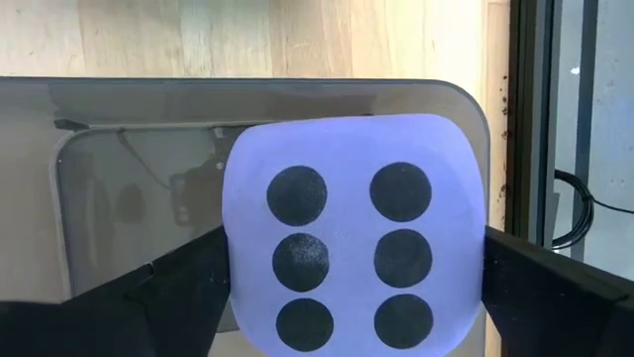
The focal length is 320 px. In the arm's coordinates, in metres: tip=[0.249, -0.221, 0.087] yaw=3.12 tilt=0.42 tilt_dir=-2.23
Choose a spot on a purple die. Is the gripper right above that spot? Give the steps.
Purple die: pixel (353, 233)
Going straight down, the gripper lands at: (349, 234)
Error right in the image ≈ -0.007 m
Error up in the image ≈ 0.004 m
Image right, in the arm's axes = (cos(yaw), sin(yaw)) = (cos(3.12), sin(3.12)) = (-1.000, 0.022)
Image up, in the arm's axes = (-sin(yaw), cos(yaw)) = (-0.022, -1.000)
Move = error right · image right + error up · image up = -0.007 · (-1.000, 0.022) + 0.004 · (-0.022, -1.000) = (0.007, -0.004) m
New position = tip + move = (0.249, -0.221) + (0.007, -0.004) = (0.256, -0.225) m
Length of the move = √(0.007² + (-0.004)²) = 0.008 m
Lined up (within 0.02 m)? 0.008 < 0.02, so yes
